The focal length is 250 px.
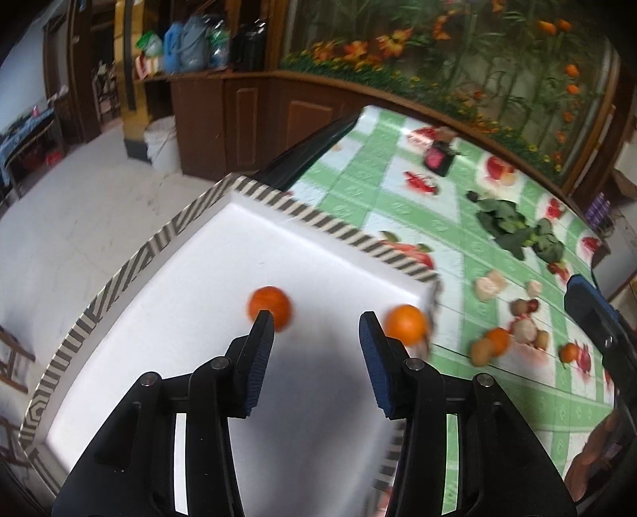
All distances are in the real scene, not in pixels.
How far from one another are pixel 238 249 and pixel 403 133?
0.463 m

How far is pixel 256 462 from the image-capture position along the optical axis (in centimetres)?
11.4

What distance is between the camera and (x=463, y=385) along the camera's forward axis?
6.8cm

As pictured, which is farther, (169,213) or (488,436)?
(169,213)

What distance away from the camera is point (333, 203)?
11.61 inches

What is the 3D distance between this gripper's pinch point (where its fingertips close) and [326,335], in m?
0.056

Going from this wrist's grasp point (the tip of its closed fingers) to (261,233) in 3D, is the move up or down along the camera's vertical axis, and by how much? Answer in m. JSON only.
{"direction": "up", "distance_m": 0.060}

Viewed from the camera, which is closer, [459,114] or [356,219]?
[356,219]

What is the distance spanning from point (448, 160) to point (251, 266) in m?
0.398

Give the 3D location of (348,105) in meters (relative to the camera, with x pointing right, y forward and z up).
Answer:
(0.161, 1.020, 0.754)

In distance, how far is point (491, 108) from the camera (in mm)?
819

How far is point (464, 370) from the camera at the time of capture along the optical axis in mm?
181

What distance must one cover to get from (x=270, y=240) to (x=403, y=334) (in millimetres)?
142

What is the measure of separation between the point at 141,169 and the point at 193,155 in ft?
2.052

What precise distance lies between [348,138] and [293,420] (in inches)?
18.06

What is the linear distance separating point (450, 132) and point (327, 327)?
1.317ft

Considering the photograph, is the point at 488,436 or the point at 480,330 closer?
the point at 488,436

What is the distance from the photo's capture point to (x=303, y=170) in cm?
32.0

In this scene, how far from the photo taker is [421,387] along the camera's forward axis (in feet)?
0.209

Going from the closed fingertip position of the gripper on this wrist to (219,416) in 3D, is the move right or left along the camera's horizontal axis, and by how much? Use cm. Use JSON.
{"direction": "left", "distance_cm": 2.7}

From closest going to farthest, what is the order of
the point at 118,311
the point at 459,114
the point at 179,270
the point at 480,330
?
1. the point at 118,311
2. the point at 179,270
3. the point at 480,330
4. the point at 459,114

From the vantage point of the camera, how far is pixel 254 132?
4.124 ft

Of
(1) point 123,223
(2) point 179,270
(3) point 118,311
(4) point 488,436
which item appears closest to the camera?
(4) point 488,436

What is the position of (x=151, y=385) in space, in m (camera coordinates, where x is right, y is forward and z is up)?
(-0.055, 0.060, -0.042)

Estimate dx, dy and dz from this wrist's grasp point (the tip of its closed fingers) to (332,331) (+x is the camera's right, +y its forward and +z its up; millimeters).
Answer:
(13, 54, -21)

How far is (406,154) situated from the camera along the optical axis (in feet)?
1.443

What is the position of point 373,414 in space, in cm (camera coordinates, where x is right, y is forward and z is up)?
(4.2, 14.8, -11.1)
